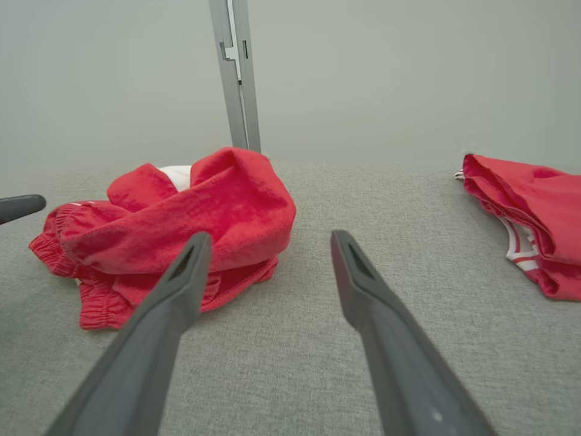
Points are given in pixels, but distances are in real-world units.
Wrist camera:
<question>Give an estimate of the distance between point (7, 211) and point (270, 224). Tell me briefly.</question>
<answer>I'd say 0.161 m.</answer>
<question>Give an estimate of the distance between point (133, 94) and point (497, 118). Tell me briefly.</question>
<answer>I'd say 0.852 m.</answer>
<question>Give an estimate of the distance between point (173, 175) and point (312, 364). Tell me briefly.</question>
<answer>I'd say 0.163 m.</answer>
